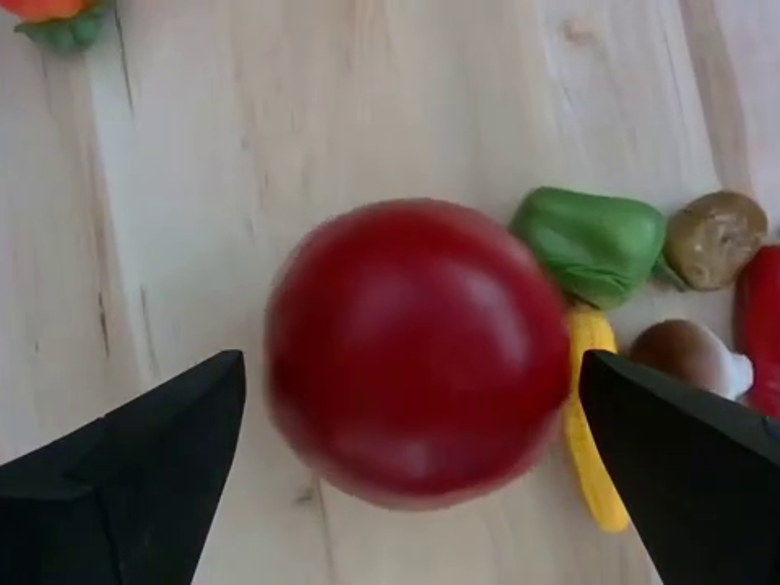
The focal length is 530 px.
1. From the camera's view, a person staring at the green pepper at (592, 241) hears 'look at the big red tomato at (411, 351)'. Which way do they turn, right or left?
left
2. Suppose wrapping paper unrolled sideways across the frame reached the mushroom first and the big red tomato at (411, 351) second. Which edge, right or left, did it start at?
right
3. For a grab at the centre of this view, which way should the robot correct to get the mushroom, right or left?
right
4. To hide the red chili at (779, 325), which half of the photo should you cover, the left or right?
right
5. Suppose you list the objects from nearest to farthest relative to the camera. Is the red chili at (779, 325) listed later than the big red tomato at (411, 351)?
yes
